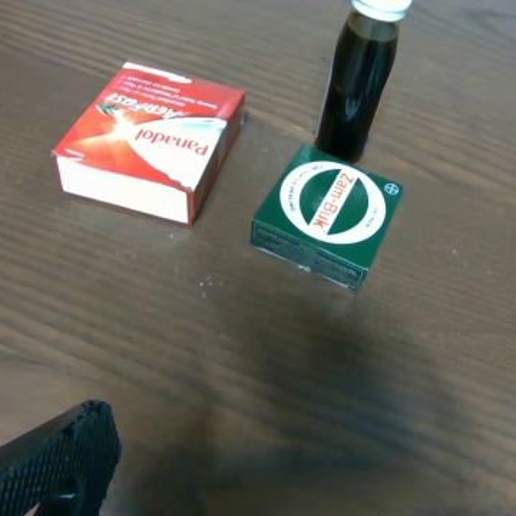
Is the red Panadol box near (142, 149) closer to the image's right edge than to its left edge? Answer: no
The red Panadol box near (142, 149) would fall on which page of a book spread, right or left, if the image is printed mirrored? Answer: right
